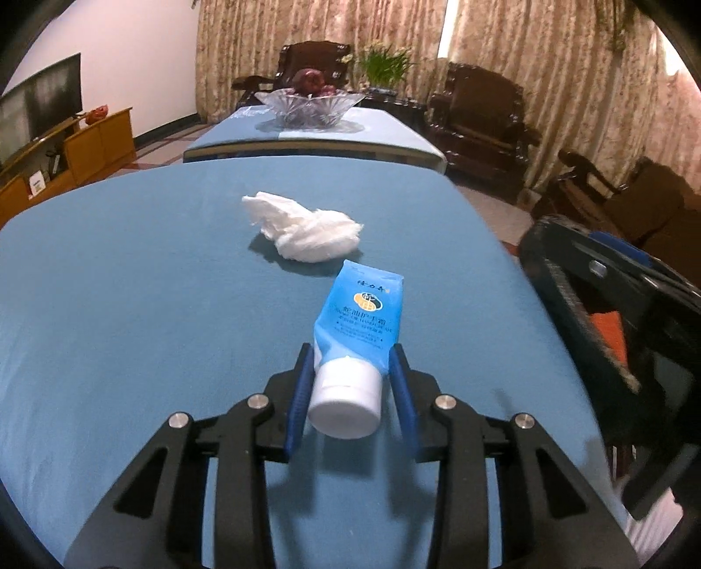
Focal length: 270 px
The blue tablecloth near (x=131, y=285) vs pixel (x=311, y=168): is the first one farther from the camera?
nope
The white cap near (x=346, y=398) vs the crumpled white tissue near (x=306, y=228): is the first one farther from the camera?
nope
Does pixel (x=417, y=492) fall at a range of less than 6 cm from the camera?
nope
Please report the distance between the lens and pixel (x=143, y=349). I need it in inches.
The depth is 5.6 in.
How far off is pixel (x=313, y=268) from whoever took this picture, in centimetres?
The depth is 21.8 cm.
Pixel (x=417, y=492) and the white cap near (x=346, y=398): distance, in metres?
Estimated: 0.081 m.
